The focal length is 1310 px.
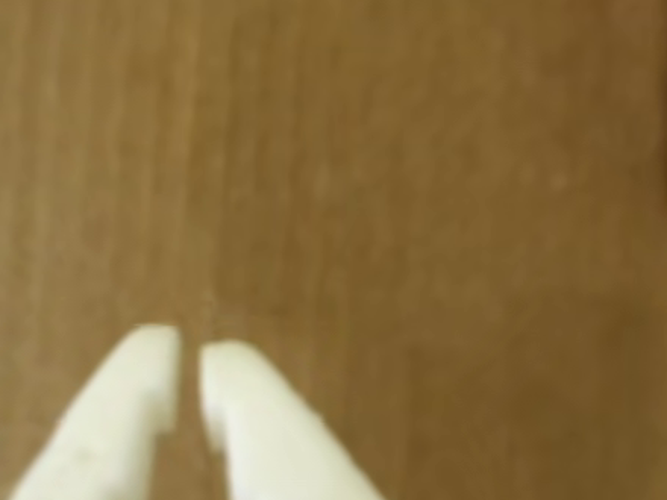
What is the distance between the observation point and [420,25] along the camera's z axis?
17.8 centimetres

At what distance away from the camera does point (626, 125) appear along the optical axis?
7.01 inches

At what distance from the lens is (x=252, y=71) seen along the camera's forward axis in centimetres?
17.7

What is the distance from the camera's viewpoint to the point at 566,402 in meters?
0.17

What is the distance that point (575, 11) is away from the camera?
0.590 feet

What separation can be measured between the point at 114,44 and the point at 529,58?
56mm

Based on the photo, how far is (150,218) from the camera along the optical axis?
0.17 metres

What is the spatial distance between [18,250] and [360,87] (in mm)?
50

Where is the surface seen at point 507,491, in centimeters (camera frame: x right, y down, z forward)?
(2.2, 3.1, 17.1)

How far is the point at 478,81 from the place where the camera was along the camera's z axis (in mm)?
178

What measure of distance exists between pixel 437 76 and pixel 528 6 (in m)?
0.02

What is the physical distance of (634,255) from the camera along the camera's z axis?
176mm

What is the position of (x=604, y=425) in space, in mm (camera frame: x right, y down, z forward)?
(35, 23, 173)

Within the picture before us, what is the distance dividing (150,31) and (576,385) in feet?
0.24

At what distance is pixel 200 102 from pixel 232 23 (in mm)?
12

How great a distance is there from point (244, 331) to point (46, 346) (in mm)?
25

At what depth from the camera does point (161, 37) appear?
0.18 m

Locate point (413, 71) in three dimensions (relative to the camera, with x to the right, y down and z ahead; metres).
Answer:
(0.011, -0.024, 0.178)
